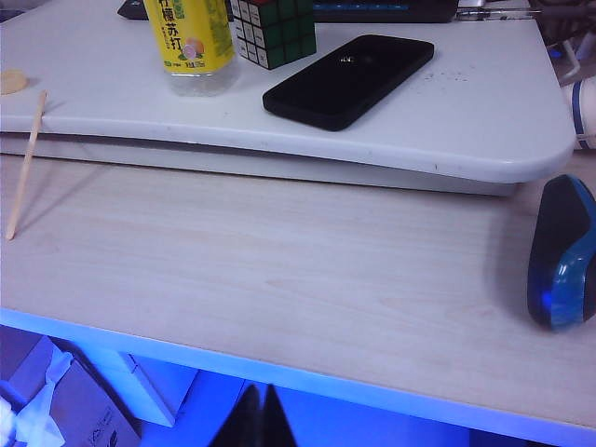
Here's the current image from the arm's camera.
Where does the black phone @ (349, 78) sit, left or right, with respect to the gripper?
For the black phone @ (349, 78), it's right.
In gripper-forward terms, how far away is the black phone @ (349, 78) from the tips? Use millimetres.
305 millimetres in the pointing direction.
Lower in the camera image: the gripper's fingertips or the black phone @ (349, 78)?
In the camera image, the gripper's fingertips appear lower than the black phone @ (349, 78).
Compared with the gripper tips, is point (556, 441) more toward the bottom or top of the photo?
Point (556, 441) is nearer the bottom of the photo than the gripper tips.
